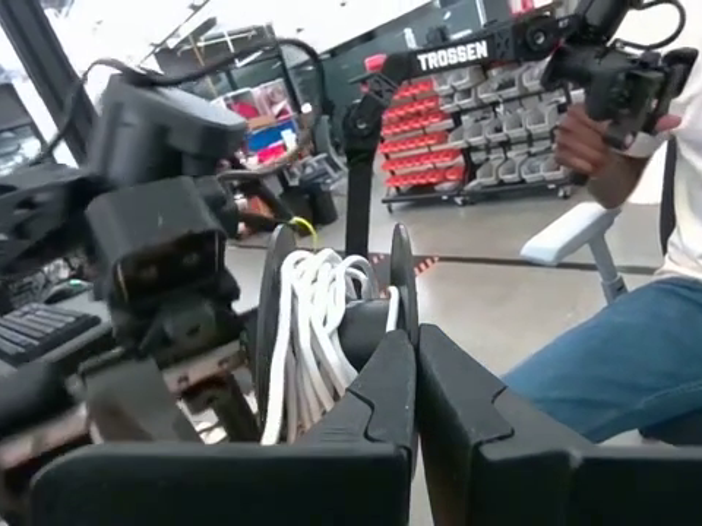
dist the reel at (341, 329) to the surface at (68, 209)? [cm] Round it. That's roughly 21 cm.
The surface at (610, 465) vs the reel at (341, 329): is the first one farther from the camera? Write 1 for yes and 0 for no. 0
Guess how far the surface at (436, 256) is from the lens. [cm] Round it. 307 cm or so.
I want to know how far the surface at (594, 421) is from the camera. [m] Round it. Roughly 0.61 m.
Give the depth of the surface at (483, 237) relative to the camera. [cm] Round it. I'd estimate 307 cm.
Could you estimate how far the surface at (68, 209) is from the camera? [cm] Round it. Depth: 26 cm.
